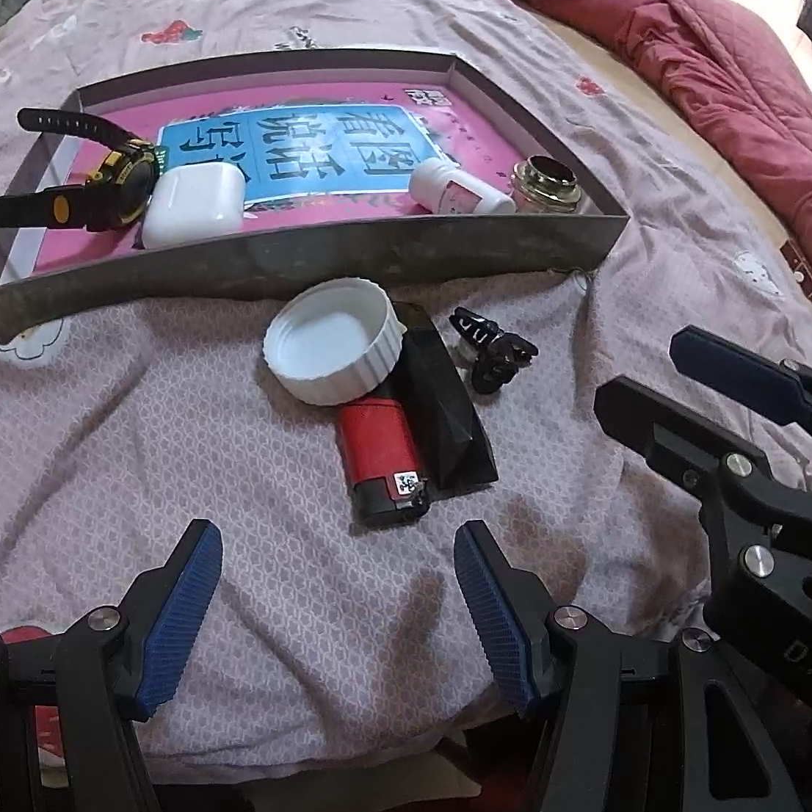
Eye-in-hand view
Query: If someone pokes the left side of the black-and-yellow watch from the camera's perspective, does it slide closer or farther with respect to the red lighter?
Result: closer
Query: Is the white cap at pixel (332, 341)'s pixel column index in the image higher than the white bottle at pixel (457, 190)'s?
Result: no
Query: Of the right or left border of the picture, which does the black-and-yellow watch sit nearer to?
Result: left
